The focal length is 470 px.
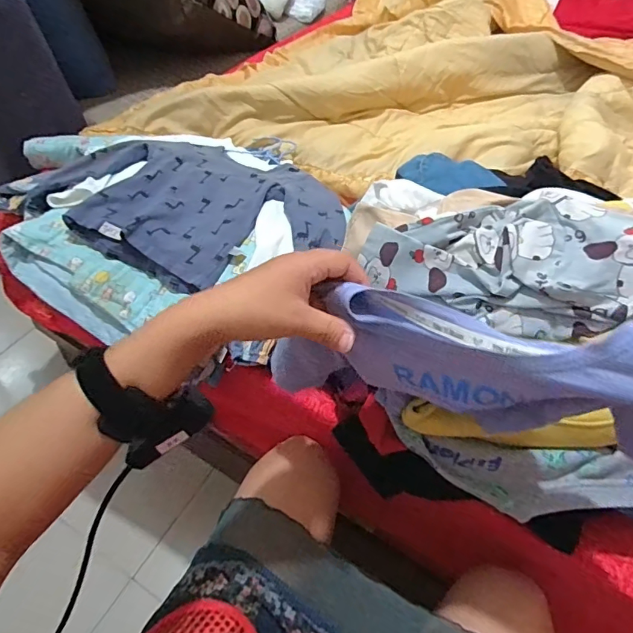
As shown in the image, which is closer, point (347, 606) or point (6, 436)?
point (6, 436)

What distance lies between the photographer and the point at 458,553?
0.775 meters

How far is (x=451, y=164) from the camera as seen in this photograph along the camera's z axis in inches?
26.36

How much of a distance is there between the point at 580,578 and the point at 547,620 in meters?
0.192

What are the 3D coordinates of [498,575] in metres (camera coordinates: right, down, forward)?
(0.209, 0.289, 0.585)

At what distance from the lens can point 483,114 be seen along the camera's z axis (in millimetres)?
1144

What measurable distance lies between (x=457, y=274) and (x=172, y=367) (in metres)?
0.316

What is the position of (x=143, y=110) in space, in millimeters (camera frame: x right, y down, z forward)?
(-364, -437, 947)

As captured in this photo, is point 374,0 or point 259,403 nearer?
point 259,403

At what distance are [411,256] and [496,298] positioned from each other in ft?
0.328

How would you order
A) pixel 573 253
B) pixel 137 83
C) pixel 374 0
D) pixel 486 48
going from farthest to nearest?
pixel 374 0 → pixel 137 83 → pixel 486 48 → pixel 573 253

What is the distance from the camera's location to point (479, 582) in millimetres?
587

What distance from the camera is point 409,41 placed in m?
1.236

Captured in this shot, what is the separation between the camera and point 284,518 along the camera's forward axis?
22.51 inches

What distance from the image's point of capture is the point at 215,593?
0.524 meters

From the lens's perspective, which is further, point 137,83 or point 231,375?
point 137,83

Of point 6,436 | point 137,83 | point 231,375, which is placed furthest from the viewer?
point 137,83

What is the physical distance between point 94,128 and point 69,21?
33.5 cm

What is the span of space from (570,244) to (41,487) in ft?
1.687

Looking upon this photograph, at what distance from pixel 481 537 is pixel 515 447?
0.322 metres

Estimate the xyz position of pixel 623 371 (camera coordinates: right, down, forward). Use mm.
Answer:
(196, 33, 307)

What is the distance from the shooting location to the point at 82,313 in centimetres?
64.3

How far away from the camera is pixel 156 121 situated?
3.048ft
